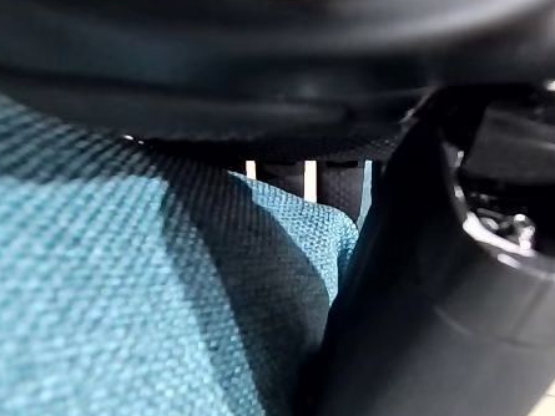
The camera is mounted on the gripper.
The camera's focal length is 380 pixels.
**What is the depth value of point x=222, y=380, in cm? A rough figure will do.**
7 cm.

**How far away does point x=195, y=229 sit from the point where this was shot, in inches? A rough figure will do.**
It's 3 in away.

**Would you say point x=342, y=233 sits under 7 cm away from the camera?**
No.

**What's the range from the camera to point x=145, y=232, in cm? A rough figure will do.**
Around 7 cm.

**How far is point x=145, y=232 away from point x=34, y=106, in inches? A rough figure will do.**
It's about 1 in.

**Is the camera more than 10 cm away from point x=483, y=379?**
No.

